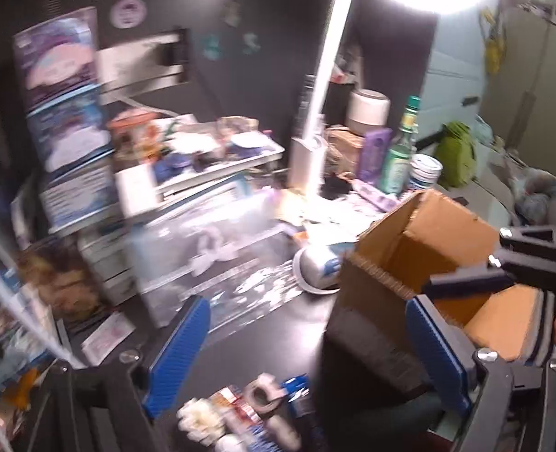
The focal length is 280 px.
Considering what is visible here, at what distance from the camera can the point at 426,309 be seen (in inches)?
3.71

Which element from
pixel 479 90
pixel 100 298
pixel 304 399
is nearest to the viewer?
pixel 304 399

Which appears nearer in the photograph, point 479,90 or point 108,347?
point 108,347

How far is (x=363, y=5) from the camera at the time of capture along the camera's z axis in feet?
1.609

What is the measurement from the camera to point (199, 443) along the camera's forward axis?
23.9 cm

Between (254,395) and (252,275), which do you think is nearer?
(254,395)

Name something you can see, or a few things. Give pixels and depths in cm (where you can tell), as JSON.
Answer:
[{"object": "dark desk", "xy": [263, 336], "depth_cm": 35.4}, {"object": "white bowl", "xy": [318, 269], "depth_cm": 38.4}, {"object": "clear plastic bin", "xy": [209, 246]}, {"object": "cluttered tray", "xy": [199, 158], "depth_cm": 36.5}, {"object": "open cardboard box", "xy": [405, 258], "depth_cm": 36.6}]

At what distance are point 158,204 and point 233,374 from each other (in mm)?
221

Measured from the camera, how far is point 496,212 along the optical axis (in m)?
0.901

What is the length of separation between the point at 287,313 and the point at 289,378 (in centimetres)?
9.9

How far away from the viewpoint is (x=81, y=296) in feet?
1.031

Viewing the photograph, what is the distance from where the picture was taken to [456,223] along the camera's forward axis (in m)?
0.309

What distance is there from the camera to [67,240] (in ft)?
0.906

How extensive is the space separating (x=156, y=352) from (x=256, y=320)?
0.308m

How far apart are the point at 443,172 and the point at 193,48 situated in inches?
41.14

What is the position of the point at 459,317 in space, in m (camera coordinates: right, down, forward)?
(0.255, 0.134, 0.324)

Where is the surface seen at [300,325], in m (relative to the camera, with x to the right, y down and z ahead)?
(0.029, 0.137, 0.370)

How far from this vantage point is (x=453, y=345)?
7.3cm
